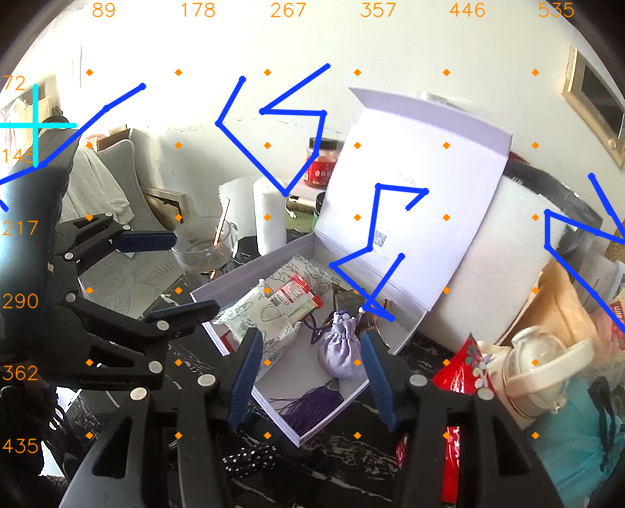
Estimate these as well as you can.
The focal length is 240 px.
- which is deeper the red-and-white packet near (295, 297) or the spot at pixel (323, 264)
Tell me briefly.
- It's the spot at pixel (323, 264).
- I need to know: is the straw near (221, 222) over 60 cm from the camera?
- No.
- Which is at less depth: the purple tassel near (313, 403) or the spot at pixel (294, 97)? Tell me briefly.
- The purple tassel near (313, 403) is in front.
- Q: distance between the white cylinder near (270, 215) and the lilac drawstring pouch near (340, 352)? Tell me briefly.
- That's roughly 23.7 cm.
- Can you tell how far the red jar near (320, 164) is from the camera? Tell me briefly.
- Somewhere near 46.9 cm.
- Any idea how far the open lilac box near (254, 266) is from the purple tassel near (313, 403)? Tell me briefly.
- Around 20.4 cm.
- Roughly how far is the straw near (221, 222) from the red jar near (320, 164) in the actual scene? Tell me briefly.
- Just about 26.1 cm.
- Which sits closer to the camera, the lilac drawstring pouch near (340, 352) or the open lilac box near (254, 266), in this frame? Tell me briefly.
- It's the lilac drawstring pouch.
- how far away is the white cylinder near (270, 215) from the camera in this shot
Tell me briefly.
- Approximately 37.4 cm.
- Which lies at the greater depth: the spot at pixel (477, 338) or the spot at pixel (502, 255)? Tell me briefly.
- The spot at pixel (477, 338) is further away.
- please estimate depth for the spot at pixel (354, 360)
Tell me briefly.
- I'd say 24.4 cm.
